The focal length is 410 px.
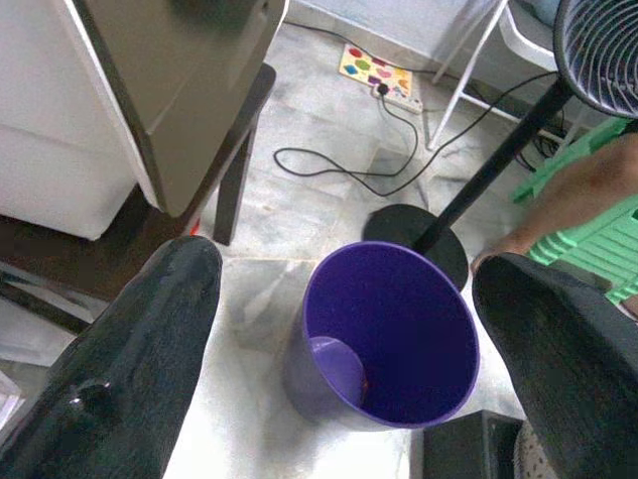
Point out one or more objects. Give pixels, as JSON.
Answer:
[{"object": "bin", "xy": [425, 337]}]

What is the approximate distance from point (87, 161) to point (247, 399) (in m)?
0.615

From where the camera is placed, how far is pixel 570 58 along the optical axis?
53.5 centimetres

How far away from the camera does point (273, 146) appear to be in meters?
1.117

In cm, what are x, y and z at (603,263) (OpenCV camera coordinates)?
(75.5, 6.4, 107.7)

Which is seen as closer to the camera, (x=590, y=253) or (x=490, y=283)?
(x=490, y=283)

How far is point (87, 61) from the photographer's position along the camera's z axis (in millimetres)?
171

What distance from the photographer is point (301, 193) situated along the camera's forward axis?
3.476 ft

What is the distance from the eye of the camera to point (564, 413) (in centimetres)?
6.9

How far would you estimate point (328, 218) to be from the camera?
3.407 feet

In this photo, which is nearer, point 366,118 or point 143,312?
point 143,312

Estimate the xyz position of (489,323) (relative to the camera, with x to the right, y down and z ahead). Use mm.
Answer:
(40, 20, 96)

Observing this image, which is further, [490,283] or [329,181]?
[329,181]

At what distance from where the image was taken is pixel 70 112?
203 millimetres

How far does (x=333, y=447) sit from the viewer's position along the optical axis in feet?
2.485

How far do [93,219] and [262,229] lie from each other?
641mm

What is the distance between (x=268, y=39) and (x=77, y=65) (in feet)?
0.936

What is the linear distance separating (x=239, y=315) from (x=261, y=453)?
0.260 m
